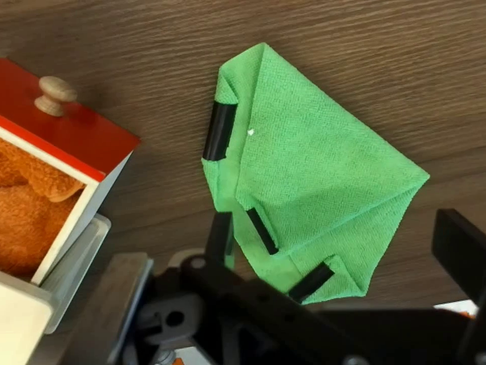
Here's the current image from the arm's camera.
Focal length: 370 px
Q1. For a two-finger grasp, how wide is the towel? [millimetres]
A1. 184 millimetres

